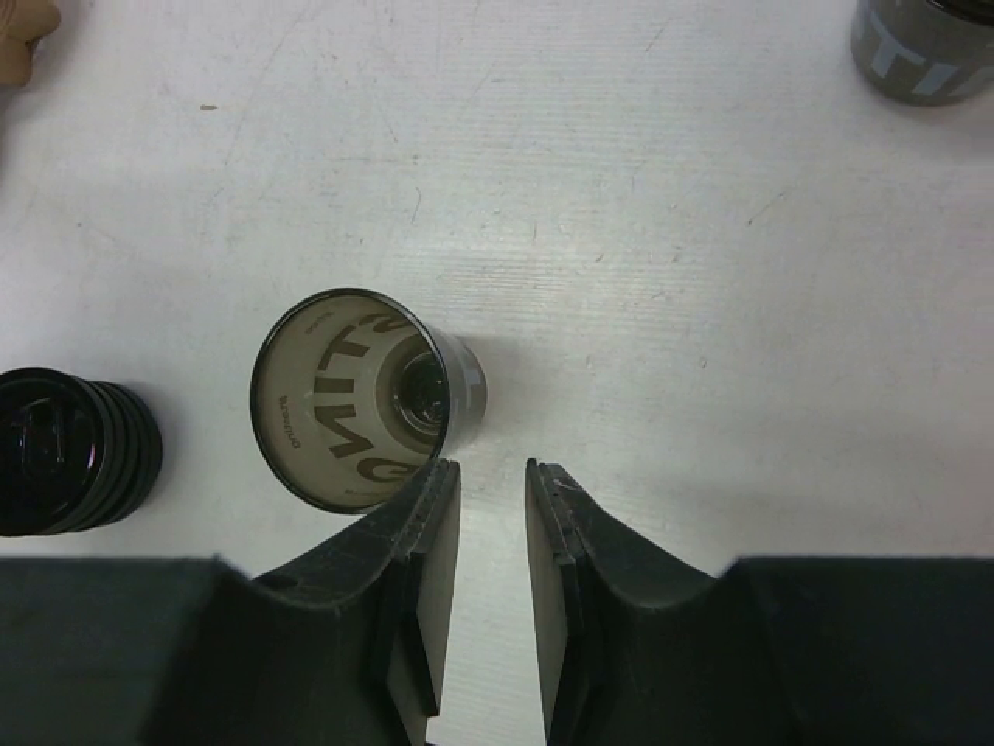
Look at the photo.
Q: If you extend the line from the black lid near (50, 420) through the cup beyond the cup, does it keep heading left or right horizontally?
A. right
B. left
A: A.
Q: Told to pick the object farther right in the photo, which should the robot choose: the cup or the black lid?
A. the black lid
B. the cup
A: B.
